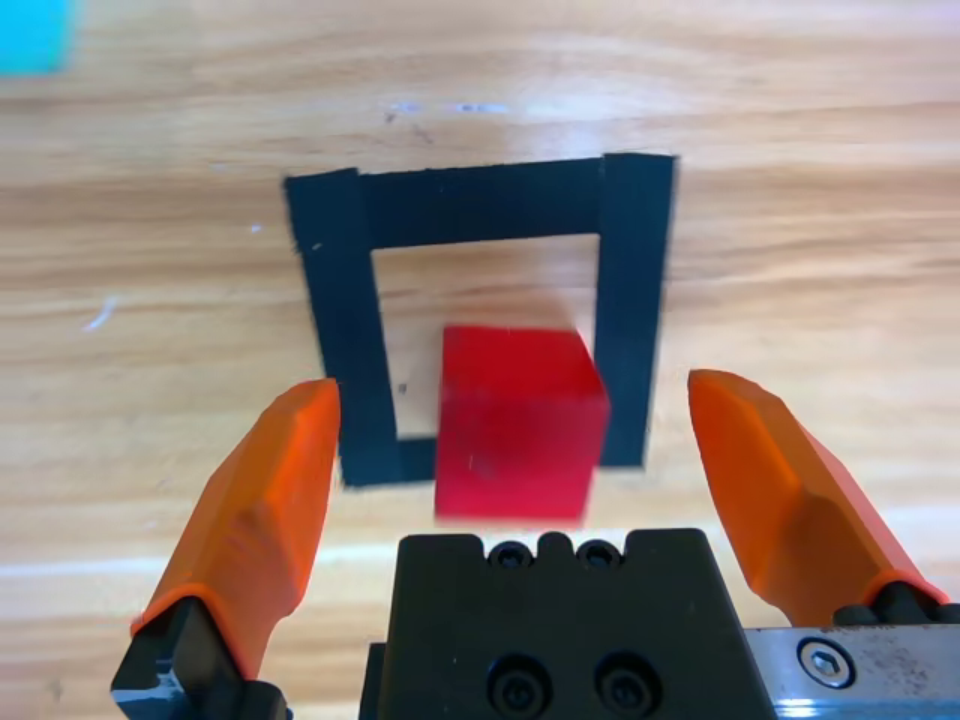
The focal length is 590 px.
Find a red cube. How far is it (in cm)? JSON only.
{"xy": [525, 405], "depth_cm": 13.8}
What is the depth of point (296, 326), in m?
0.171
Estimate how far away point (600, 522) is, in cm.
21.1
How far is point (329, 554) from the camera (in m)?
0.214
